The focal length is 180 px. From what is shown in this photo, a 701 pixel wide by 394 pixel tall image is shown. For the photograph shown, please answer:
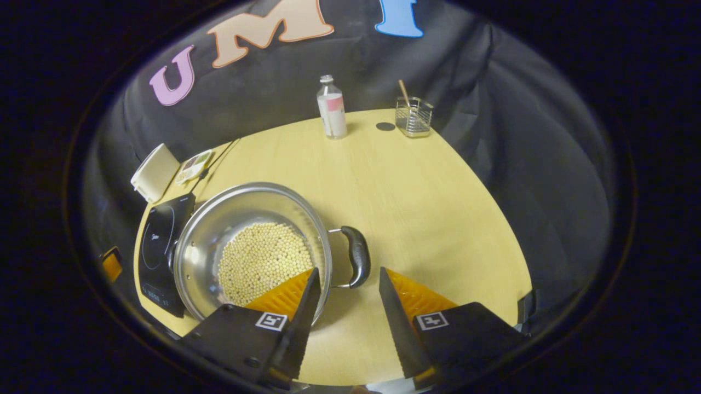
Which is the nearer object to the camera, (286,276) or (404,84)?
(286,276)

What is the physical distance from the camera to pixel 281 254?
254 millimetres

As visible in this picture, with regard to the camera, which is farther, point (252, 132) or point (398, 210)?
point (252, 132)

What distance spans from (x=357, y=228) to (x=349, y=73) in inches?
19.98

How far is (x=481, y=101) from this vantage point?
45.1 centimetres

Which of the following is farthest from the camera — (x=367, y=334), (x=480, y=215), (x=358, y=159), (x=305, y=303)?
(x=358, y=159)

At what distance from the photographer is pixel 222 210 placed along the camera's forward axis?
9.39 inches

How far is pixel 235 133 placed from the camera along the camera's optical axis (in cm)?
49.7

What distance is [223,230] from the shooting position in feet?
0.829

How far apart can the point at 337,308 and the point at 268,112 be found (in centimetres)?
62.9

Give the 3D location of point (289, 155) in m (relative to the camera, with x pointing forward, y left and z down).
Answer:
(0.412, 0.156, -0.131)

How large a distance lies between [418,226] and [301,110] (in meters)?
0.531

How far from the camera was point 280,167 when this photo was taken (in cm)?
38.6

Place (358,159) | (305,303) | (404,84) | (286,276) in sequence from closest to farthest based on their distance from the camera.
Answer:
(305,303) < (286,276) < (358,159) < (404,84)

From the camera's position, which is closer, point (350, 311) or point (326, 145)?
point (350, 311)

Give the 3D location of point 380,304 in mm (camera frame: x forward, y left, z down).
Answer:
(194, -39, 156)

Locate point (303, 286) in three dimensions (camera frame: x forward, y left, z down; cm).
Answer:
(11.1, 3.5, 7.0)

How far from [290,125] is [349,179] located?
37.0cm

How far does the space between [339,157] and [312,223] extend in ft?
0.753

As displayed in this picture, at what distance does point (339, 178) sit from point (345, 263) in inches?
7.32

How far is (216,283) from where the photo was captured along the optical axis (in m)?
0.209

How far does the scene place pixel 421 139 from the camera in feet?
1.360

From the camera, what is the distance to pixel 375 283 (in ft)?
0.704
